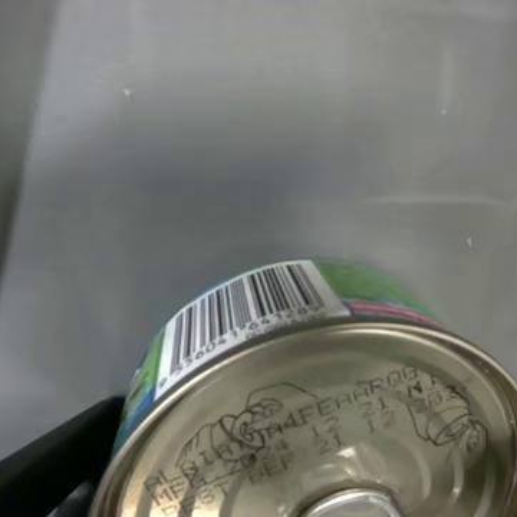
### In the wrist view, how should the gripper be shifted to sit in line with the barcoded tin at <320, 388>?
0.1 centimeters right; 2.7 centimeters up

### How far into the scene is the barcoded tin at <320, 388>, counting from the camera?
~6.6 centimeters

